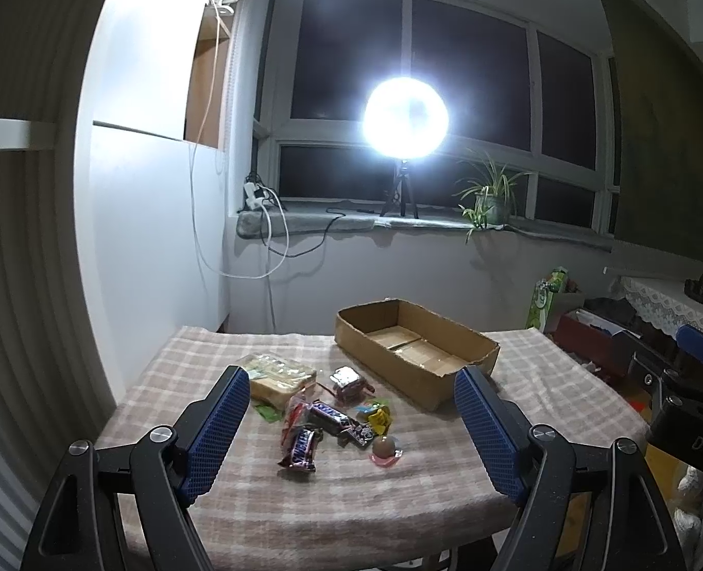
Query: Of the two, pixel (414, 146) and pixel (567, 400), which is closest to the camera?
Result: pixel (567, 400)
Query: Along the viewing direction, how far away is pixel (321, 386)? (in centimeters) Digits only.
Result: 45.1
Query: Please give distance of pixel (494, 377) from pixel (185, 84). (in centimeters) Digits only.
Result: 81.6
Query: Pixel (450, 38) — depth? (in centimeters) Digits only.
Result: 138.9
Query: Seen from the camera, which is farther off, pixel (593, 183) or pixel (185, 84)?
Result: pixel (593, 183)
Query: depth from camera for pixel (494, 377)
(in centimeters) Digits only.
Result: 48.5
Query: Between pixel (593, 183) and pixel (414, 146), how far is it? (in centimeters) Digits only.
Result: 171.9
